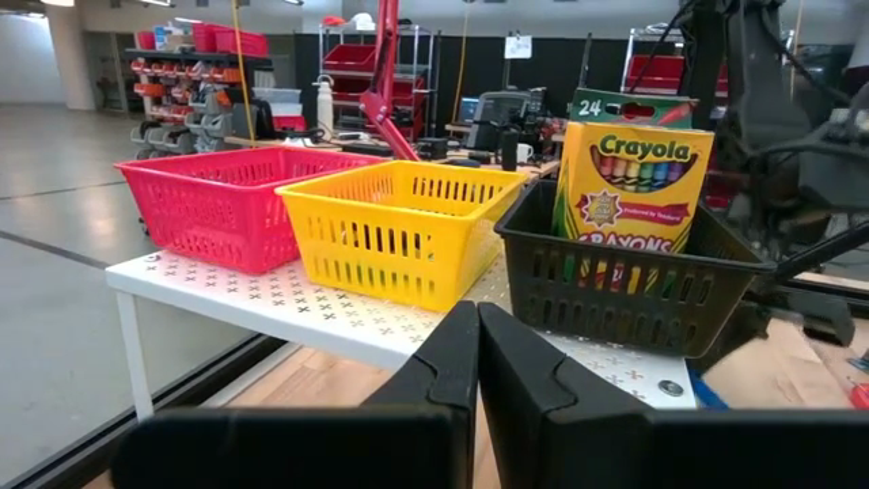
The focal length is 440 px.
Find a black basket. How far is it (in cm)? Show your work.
Pixel: (661, 313)
Edge pixels: (506, 249), (744, 290)
Size in pixels = sqrt((744 - 506)**2 + (290 - 249)**2) = 242 px
Real size ~ 9.8 cm
Depth = focal length * real size / size in pixels = 440 * 9.8 / 242 = 17.8 cm
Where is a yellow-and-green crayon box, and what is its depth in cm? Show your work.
Pixel: (632, 174)
Edge pixels: (559, 173), (699, 194)
Size in pixels = sqrt((699 - 559)**2 + (194 - 173)**2) = 142 px
Real size ~ 7.6 cm
Depth = focal length * real size / size in pixels = 440 * 7.6 / 142 = 23.5 cm
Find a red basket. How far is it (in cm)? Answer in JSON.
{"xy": [212, 211], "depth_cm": 25.2}
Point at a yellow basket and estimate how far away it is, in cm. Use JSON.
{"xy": [394, 219], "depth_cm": 21.4}
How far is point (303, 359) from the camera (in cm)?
42.5
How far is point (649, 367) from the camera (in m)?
0.196
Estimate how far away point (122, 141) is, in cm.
529.7
